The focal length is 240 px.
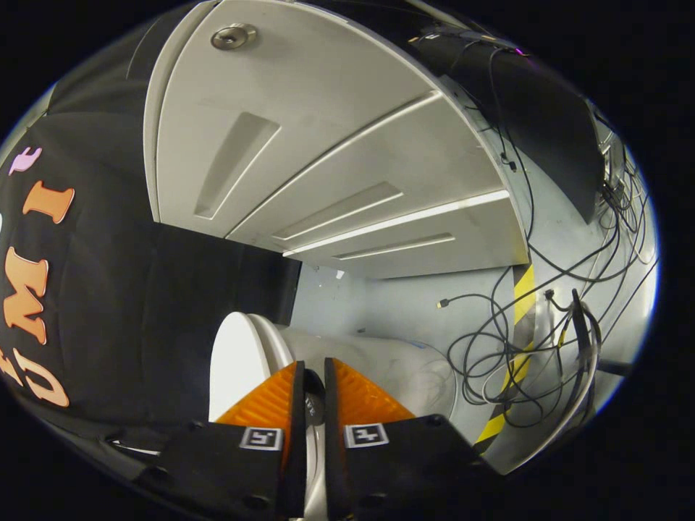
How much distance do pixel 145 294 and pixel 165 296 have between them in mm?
86

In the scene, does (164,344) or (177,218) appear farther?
(164,344)

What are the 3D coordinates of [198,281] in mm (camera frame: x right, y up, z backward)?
(-576, -88, -787)

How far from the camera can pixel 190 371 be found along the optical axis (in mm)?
760

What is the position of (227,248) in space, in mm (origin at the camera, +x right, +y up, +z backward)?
(-476, 59, -863)

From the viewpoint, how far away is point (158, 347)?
66.1cm

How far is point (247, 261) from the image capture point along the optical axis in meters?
0.939

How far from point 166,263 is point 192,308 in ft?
0.783

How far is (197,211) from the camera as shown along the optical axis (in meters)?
0.256

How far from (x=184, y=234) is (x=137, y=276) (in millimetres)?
261

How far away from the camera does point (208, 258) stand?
0.812 m

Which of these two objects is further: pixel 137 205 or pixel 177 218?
pixel 137 205

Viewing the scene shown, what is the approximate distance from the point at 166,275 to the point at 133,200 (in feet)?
1.196

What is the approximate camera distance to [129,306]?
1.907ft

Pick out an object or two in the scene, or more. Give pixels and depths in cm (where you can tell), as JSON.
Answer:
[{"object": "large pale grey cabinet", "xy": [308, 143]}, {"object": "white ceramic toilet", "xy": [395, 370]}, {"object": "pale grey floor", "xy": [395, 304]}, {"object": "small round metal lock", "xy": [232, 36]}, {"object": "black cloth wall", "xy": [133, 304], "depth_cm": 59.5}]

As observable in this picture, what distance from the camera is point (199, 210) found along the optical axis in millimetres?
253

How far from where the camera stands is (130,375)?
53.9 centimetres
